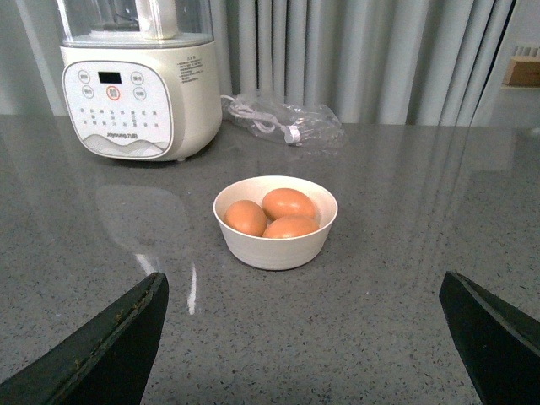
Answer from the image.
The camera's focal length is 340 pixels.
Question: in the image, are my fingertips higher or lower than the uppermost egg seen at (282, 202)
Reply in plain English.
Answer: The fingertips are lower in the image.

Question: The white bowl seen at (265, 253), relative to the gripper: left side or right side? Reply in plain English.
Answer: Going by the photo, left.

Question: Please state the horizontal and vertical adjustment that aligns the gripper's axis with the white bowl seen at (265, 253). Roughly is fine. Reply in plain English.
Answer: The in-plane displacement from the gripper axis to the white bowl seen at (265, 253) amounts to 1 centimeter left and 11 centimeters down.

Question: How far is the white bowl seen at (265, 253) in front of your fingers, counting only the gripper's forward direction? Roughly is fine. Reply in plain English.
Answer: About 16 centimeters, forward only.

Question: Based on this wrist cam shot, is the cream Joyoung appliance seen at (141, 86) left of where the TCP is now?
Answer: Yes

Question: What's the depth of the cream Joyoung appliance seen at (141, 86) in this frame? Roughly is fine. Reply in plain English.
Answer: The cream Joyoung appliance seen at (141, 86) sits about 43 centimeters away.

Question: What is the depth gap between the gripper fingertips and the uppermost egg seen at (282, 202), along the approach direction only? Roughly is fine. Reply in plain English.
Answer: Approx. 23 centimeters.

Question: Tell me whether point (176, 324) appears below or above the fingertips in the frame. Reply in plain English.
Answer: In the frame, point (176, 324) is below the fingertips.

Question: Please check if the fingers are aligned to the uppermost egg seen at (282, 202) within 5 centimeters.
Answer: No

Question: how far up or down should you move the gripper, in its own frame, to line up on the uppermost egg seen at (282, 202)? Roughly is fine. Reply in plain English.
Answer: The gripper's vertical error to the uppermost egg seen at (282, 202), expressed in its own frame, is 10 centimeters down.

